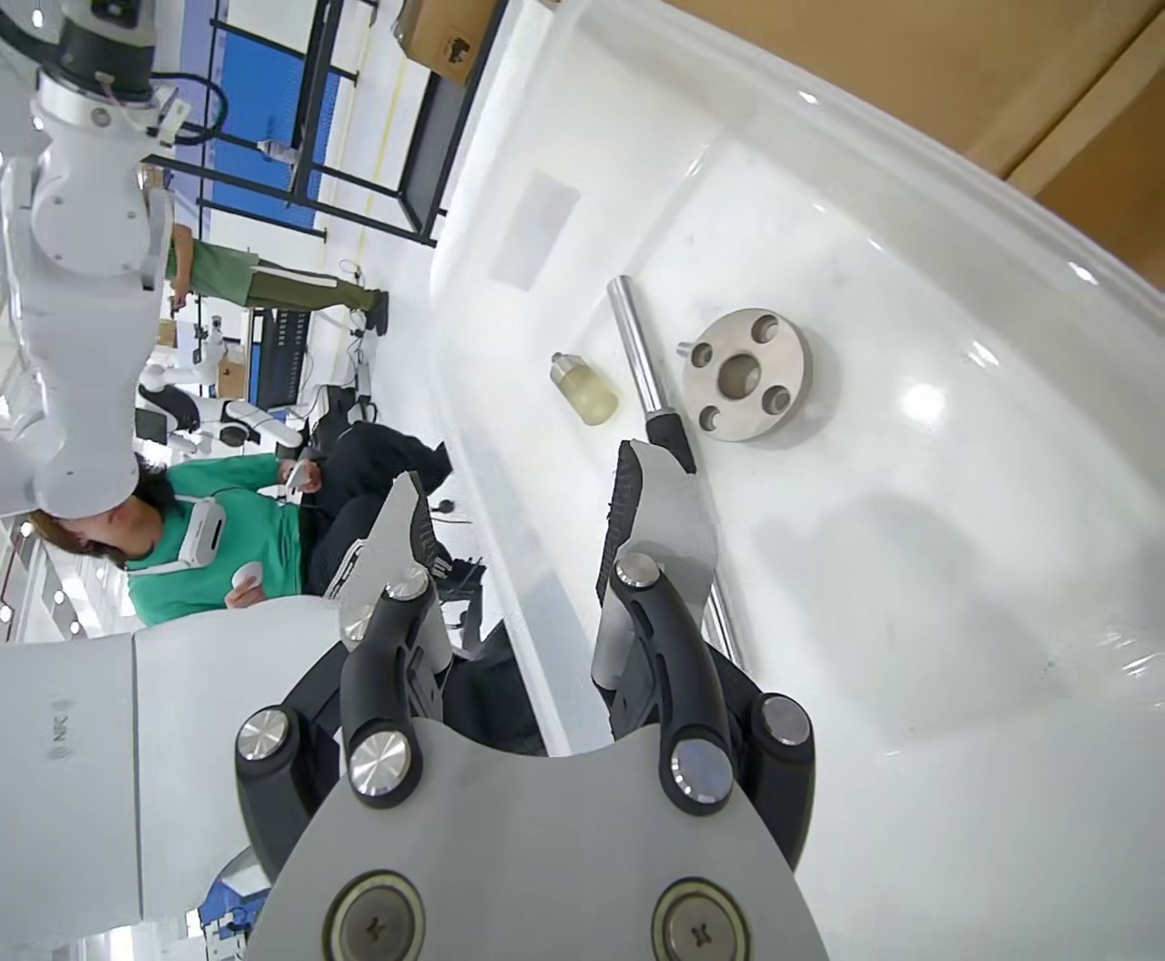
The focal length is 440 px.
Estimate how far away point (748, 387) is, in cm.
19.6
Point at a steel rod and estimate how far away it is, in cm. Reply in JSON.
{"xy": [638, 345], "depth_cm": 25.1}
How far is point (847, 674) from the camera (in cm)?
17.2
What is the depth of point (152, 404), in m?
3.075
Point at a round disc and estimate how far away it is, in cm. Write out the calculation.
Location: (747, 373)
Edges: (685, 403), (805, 344)
Apparent size = √((805 − 685)² + (403 − 344)²) = 134 px
True size ≈ 5.8 cm
Distance = focal length × true size / apparent size = 440 × 5.8 / 134 = 19.0 cm
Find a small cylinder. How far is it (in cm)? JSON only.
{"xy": [585, 389], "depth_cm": 27.4}
